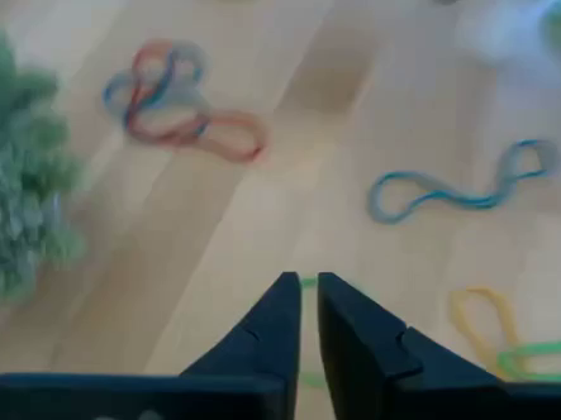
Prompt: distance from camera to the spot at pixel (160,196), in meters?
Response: Around 0.257 meters.

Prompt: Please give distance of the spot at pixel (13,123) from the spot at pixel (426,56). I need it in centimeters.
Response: Around 29.2 centimeters.

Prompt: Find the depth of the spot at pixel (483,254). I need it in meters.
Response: Around 0.268 meters.

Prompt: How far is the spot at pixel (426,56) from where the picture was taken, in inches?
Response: Around 13.0 inches.

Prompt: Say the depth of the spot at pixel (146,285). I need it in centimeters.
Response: Around 23.5 centimeters.

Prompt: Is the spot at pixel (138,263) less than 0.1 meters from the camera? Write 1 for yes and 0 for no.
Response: 0

